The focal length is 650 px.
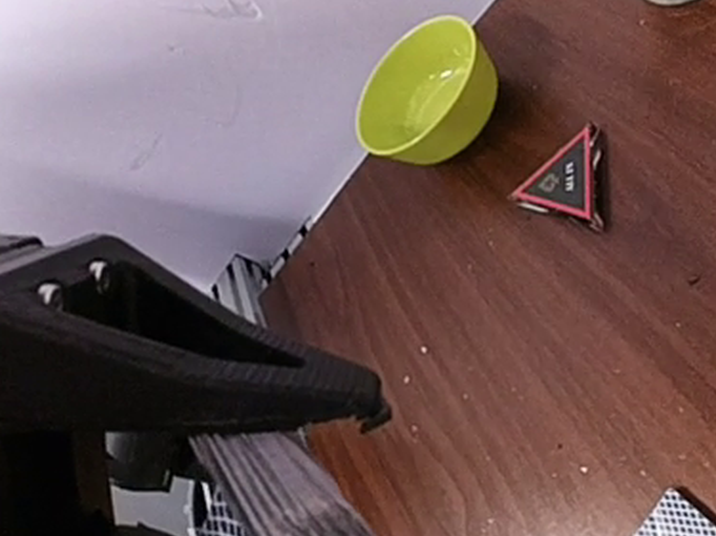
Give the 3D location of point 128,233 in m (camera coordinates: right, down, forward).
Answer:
(-0.223, -0.035, 0.607)

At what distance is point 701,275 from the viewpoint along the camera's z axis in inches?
11.07

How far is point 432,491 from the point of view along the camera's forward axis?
359mm

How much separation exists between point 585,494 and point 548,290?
0.380ft

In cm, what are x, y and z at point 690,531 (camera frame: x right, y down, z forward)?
(14.2, 11.2, 23.6)

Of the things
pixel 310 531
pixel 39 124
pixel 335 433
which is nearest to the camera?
pixel 310 531

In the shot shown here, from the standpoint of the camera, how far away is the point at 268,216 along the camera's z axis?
63.8cm

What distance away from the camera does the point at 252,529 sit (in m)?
0.086

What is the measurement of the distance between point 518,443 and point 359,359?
0.152 metres

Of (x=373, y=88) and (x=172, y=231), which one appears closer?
(x=373, y=88)

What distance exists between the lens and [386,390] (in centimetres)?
41.9

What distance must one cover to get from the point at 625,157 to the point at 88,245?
0.976 ft

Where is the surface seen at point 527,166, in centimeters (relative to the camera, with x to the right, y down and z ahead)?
(10.6, -6.4, 39.6)

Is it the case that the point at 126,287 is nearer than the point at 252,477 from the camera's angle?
No

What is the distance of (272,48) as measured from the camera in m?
0.536

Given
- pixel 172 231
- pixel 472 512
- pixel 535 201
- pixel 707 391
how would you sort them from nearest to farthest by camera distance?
pixel 707 391, pixel 472 512, pixel 535 201, pixel 172 231

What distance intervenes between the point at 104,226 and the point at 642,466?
51.5 centimetres

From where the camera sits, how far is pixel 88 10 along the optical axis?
18.61 inches

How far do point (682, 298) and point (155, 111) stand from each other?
1.469 ft

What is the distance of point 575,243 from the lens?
0.347 meters

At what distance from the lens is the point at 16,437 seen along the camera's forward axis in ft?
0.387

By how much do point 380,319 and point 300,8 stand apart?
273mm

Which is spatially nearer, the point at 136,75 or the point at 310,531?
the point at 310,531
